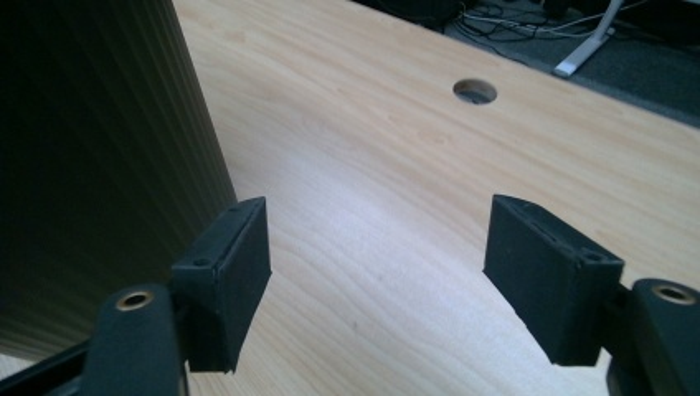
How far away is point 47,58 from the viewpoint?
118 mm

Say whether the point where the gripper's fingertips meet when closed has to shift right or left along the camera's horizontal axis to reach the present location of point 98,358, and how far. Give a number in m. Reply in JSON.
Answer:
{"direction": "left", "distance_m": 0.044}

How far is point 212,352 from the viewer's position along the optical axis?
0.227 feet

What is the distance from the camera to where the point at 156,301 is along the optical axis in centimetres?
6.2

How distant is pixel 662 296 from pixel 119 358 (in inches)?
3.45

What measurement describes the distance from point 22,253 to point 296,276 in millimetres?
163

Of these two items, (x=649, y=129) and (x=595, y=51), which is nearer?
(x=649, y=129)

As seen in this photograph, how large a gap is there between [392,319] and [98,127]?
205 mm

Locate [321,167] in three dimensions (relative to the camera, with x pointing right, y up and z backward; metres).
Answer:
(-0.026, 0.030, -0.342)

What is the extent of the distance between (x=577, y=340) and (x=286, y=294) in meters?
0.219

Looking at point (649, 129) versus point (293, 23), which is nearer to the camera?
point (649, 129)

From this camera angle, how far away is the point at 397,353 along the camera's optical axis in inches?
9.35

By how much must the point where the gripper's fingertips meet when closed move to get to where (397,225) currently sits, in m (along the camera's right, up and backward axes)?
(0.031, -0.013, -0.188)

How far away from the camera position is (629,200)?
311 mm

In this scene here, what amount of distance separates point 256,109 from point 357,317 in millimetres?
257

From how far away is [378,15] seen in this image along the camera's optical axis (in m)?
0.525

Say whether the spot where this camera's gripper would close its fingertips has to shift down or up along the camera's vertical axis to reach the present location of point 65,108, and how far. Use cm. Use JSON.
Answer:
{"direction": "up", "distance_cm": 4.1}

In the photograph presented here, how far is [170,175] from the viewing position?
0.633 feet

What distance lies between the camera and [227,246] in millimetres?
74

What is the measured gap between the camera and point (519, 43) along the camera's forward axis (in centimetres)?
168.0

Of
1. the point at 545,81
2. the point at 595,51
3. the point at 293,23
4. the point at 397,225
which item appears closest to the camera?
the point at 397,225

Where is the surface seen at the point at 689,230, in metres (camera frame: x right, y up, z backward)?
(0.279, -0.025, -0.292)

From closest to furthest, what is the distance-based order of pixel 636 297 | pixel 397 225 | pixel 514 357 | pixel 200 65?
1. pixel 636 297
2. pixel 514 357
3. pixel 397 225
4. pixel 200 65

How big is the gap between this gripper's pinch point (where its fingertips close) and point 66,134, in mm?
122

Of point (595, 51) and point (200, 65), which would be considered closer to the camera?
point (200, 65)

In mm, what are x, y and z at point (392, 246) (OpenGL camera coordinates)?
(35, -38, -288)

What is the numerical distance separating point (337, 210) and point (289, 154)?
0.084 m
